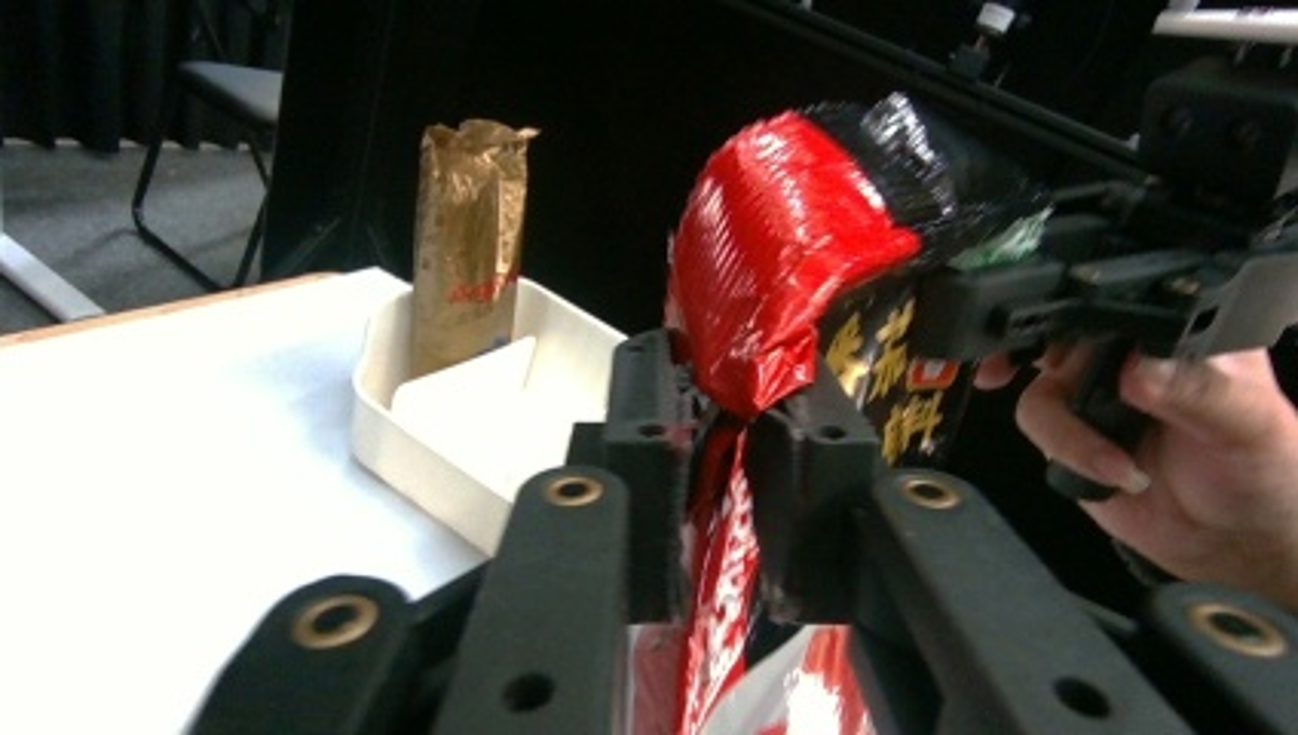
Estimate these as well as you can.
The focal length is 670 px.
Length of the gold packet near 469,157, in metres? 0.136 metres, roughly.
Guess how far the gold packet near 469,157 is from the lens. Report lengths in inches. I'd say 13.9 inches.
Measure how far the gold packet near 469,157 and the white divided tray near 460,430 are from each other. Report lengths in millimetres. About 160 millimetres.
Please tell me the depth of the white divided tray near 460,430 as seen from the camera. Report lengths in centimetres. I'd estimate 40.6 centimetres.
